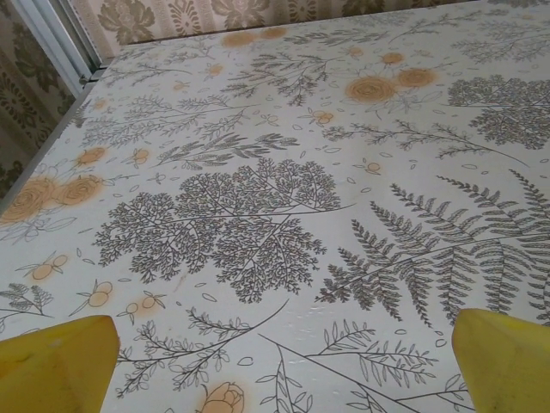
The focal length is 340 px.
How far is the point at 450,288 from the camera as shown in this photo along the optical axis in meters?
0.16

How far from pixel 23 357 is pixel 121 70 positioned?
374mm

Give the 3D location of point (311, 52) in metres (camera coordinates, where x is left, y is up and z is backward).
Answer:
(-0.034, 0.155, -0.336)

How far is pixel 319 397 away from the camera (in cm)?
14.0

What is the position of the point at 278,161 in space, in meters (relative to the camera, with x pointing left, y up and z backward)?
(-0.001, 0.032, -0.237)

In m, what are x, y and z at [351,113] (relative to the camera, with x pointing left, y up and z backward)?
(-0.057, 0.074, -0.262)

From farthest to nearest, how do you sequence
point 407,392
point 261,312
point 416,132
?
1. point 416,132
2. point 261,312
3. point 407,392

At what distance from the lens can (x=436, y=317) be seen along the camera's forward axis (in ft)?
0.51

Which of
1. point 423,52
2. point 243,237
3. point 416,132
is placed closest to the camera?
point 243,237

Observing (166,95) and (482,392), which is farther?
(166,95)

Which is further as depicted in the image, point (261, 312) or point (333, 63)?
point (333, 63)

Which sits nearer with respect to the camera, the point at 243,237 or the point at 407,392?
the point at 407,392

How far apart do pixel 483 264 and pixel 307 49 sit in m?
0.27

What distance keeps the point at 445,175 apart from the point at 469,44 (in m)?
0.18

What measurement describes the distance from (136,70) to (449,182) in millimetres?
332

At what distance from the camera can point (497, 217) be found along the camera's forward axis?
184mm

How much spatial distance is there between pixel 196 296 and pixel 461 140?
0.650 ft

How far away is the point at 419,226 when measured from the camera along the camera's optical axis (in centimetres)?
18.7

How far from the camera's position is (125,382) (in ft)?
0.50

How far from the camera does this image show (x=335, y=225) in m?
0.20

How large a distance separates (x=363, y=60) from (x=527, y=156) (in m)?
0.17

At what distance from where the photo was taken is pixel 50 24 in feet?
1.26

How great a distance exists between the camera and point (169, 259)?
0.20 metres
